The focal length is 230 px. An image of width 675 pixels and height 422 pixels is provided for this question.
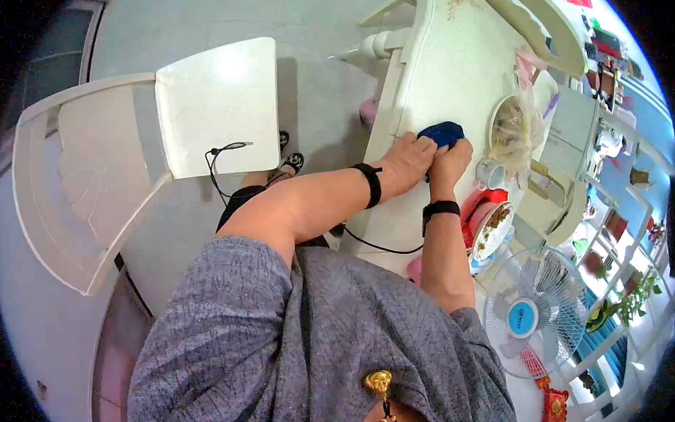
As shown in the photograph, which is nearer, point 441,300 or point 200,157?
point 441,300

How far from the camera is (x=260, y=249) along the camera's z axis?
0.18 metres

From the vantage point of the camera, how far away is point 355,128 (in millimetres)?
1147

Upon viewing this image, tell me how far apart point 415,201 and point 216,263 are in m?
0.49

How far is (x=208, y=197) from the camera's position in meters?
1.17

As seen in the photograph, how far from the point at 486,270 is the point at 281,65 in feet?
3.98

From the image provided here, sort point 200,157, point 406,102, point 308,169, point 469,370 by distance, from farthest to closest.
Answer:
point 308,169, point 200,157, point 406,102, point 469,370

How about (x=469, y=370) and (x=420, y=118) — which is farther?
(x=420, y=118)

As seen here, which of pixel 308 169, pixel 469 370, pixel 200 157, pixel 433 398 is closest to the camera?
pixel 433 398

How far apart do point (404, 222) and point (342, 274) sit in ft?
1.13

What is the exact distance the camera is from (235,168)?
64.8 centimetres

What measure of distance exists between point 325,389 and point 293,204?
0.18 metres

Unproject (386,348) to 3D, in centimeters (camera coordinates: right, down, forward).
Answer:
(4.0, 11.1, 15.8)

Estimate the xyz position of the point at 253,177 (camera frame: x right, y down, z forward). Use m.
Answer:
(-0.356, -0.147, 0.915)

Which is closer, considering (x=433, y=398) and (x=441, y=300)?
(x=433, y=398)

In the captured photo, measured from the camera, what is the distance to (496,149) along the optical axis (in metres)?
0.44

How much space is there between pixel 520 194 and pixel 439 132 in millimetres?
518

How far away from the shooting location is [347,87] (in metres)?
1.03

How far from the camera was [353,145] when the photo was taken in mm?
1168

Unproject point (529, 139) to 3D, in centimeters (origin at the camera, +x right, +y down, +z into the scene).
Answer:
(45.9, -18.2, 38.3)

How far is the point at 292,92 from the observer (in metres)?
0.95

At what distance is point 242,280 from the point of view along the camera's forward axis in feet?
0.50

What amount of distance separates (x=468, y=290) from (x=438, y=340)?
153 millimetres
